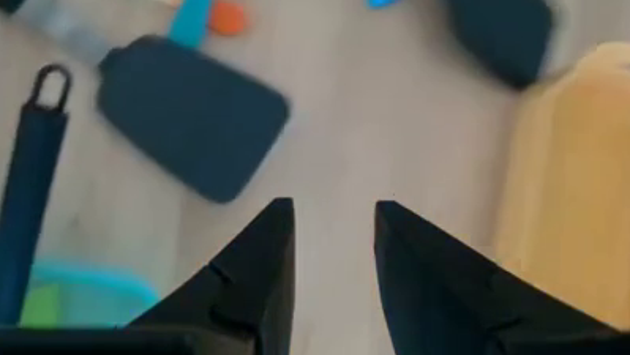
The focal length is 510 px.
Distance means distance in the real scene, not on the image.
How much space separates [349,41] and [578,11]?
192 millimetres

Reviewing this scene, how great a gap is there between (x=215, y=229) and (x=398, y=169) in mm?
133

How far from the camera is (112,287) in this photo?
31.8cm

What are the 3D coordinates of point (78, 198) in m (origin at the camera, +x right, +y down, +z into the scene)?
(-0.148, 0.013, 0.314)

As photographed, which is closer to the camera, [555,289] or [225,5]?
[225,5]

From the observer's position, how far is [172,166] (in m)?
0.300

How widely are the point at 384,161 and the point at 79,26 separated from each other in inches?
8.64

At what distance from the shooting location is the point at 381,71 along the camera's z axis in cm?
36.3

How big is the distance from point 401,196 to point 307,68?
0.111 metres

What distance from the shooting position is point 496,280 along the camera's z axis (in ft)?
0.241

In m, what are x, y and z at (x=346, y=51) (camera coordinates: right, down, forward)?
(0.022, -0.089, 0.357)

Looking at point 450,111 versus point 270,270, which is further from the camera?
point 450,111

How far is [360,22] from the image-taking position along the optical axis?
1.178 ft

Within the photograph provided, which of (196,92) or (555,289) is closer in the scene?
(196,92)

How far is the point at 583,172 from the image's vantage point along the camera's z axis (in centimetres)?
39.8

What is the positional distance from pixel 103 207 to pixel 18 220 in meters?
0.097

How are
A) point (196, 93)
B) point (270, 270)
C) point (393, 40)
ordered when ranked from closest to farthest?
point (270, 270)
point (196, 93)
point (393, 40)

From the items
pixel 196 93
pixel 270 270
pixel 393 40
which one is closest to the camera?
pixel 270 270

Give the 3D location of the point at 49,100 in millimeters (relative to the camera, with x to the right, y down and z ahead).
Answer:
(-167, -48, 310)

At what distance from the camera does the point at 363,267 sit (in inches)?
14.09

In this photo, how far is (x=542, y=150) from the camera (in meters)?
0.391

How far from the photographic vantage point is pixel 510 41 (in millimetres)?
365

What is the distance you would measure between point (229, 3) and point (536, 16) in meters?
0.219
